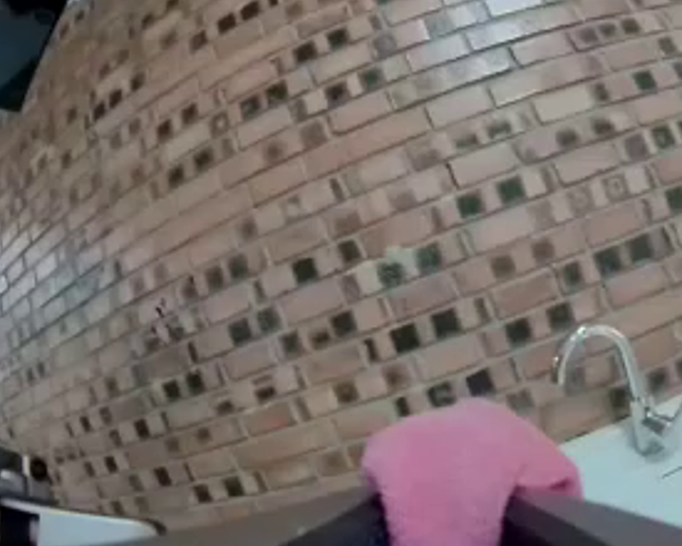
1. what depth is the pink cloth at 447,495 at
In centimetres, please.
Maybe 7.8 cm.
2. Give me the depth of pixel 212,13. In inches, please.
Roughly 32.4 in.
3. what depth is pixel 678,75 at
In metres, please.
It's 0.492 m away.
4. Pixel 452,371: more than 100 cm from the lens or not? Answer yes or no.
No
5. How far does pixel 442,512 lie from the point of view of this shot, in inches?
Maybe 3.0 in.
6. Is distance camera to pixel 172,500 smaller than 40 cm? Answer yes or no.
No
